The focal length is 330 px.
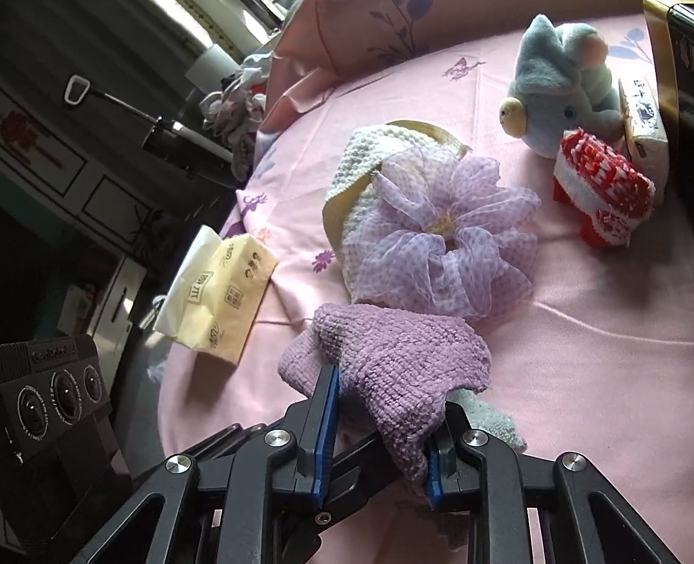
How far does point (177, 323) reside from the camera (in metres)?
0.288

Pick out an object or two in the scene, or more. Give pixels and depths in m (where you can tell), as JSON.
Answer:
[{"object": "small carton", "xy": [640, 120]}, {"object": "purple cloth", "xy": [402, 358], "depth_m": 0.093}, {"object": "blue plush toy", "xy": [565, 82], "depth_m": 0.139}, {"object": "lilac mesh scrunchie", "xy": [446, 239]}]

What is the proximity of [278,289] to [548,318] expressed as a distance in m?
0.226

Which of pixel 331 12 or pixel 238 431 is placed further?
pixel 331 12

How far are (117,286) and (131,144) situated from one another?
2.792 ft

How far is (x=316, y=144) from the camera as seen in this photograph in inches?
16.70

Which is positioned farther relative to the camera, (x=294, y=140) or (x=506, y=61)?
(x=294, y=140)

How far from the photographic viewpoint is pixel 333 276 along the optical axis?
27.0 cm

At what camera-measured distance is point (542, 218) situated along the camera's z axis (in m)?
0.178

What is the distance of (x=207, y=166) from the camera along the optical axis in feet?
3.974

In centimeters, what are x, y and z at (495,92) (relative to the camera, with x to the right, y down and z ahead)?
(14.1, -18.6, 26.3)

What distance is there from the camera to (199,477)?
6.6 cm

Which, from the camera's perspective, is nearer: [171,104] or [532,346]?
[532,346]

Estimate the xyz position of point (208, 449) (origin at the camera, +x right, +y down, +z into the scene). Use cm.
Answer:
(-7.2, 8.4, 14.4)

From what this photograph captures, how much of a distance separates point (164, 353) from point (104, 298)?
65.2cm

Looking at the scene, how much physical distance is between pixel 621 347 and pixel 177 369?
1.394ft

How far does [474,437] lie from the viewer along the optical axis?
0.076 metres

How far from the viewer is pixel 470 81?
297 mm
